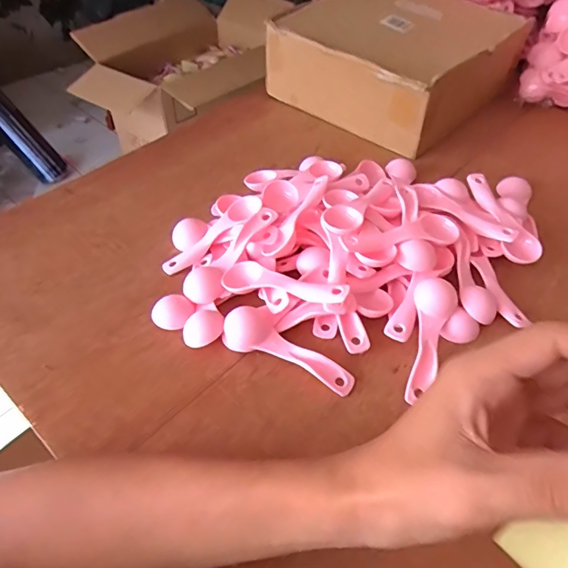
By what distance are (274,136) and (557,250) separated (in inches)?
14.75

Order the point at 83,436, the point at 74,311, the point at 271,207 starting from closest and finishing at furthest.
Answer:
the point at 83,436
the point at 74,311
the point at 271,207

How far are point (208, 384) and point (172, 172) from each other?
31.2 cm

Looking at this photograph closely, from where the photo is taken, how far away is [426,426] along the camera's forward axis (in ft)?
0.661

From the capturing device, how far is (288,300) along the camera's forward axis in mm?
394

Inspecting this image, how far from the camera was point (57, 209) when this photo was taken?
1.700 ft

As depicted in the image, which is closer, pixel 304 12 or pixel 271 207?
pixel 271 207

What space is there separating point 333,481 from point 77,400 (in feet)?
0.762

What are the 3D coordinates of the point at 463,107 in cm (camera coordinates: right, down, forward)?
(22.8, -22.4, 60.5)

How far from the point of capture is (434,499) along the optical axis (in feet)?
0.577

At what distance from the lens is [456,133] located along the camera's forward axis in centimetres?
61.9

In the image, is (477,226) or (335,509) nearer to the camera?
(335,509)

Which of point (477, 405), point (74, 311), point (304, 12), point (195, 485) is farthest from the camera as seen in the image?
point (304, 12)

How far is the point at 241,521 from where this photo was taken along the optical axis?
0.221 m

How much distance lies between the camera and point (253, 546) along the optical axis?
0.735 ft

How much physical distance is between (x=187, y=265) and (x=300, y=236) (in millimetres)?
111

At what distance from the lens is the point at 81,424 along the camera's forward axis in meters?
0.349

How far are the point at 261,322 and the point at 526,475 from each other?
0.250 meters

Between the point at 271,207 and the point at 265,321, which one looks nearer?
the point at 265,321

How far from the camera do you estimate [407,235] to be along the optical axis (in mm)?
417

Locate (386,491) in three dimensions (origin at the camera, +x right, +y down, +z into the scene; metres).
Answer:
(0.042, 0.084, 0.194)

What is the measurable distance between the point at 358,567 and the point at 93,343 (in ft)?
0.829

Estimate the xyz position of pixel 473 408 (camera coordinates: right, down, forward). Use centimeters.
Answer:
(7.7, 5.1, 19.4)
